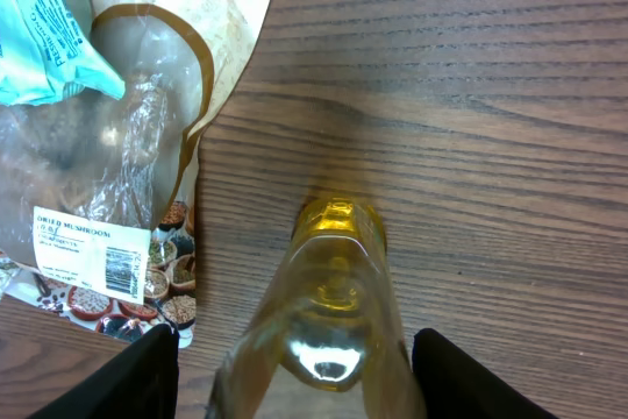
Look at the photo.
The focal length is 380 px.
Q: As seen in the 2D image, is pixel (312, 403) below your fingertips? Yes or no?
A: Yes.
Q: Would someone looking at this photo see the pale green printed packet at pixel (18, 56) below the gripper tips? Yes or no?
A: No.
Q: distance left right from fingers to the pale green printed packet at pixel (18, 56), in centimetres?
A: That's 10.6 cm to the left.
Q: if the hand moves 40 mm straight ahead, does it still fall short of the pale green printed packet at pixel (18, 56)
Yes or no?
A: Yes.
